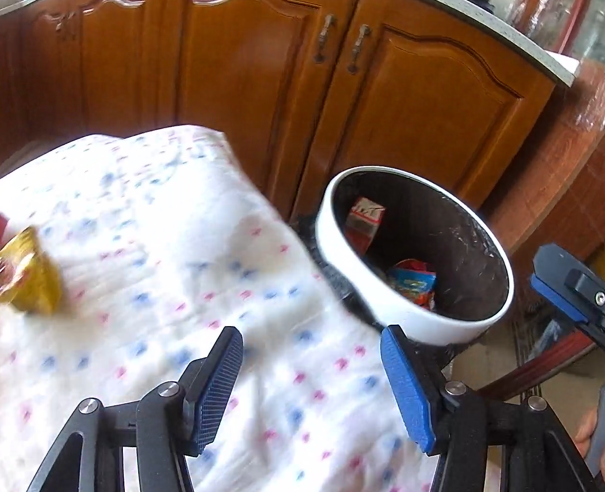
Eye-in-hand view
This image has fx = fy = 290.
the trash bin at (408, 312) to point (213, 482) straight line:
15.7 centimetres
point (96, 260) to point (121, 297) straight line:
4.3 centimetres
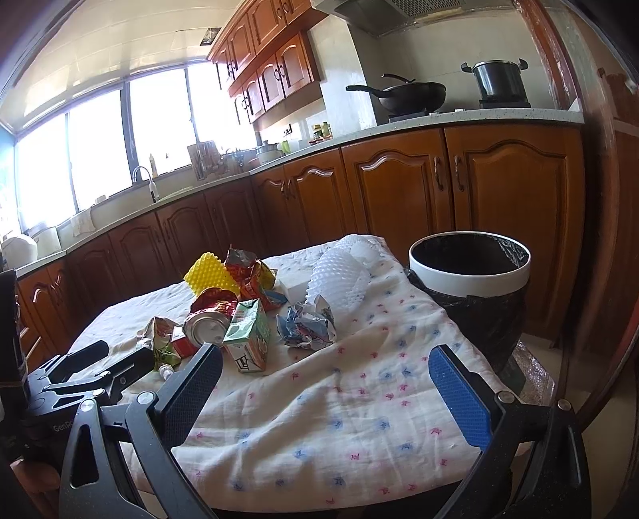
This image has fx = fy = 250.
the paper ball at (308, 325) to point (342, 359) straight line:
5.4 centimetres
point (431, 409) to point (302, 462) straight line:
10.8 centimetres
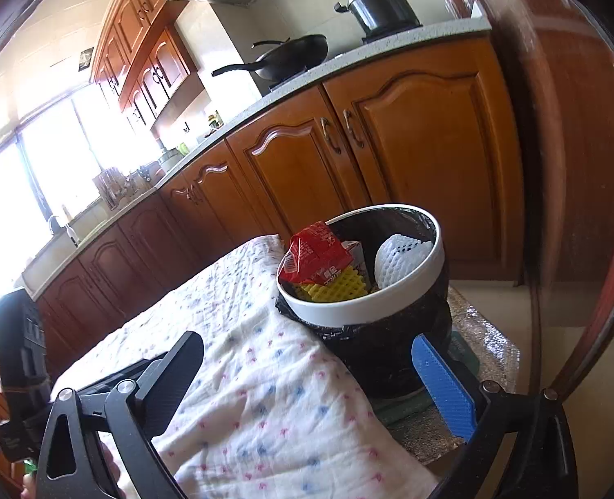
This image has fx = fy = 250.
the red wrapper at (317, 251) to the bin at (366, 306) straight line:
8.7 centimetres
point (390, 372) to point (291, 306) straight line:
13.2 centimetres
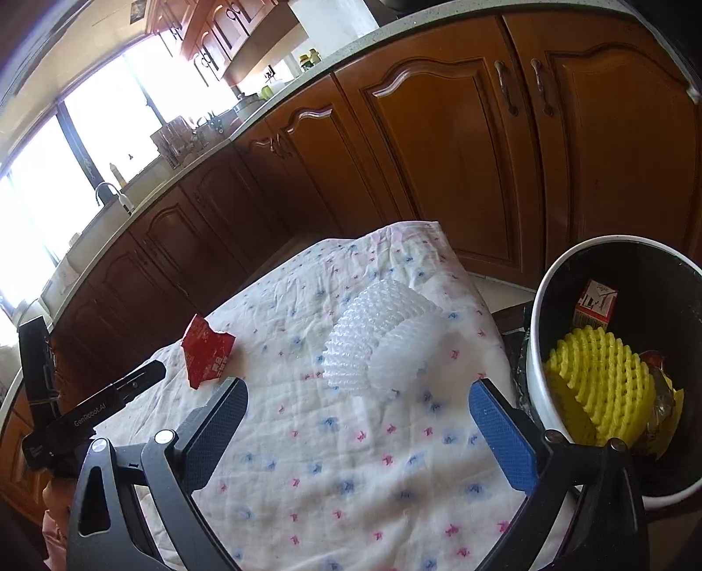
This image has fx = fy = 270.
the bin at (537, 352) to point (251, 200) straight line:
149.6 centimetres
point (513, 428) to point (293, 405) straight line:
18.0 centimetres
